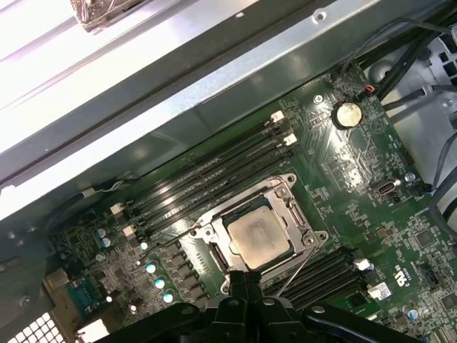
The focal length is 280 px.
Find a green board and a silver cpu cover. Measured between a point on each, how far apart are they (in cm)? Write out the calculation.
Green board: pixel (338, 166), depth ≈ 23.7 cm
Silver cpu cover: pixel (259, 231), depth ≈ 23.2 cm
Difference in the image plane ≈ 8.6 cm
Depth difference = 23.7 - 23.2 = 0.5 cm
Total distance = sqrt(difference in the image plane^2 + depth difference^2) = sqrt(8.6^2 + 0.5^2) = 8.6 cm
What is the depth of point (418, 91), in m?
0.246
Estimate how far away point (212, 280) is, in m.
0.242
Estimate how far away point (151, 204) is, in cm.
24.0
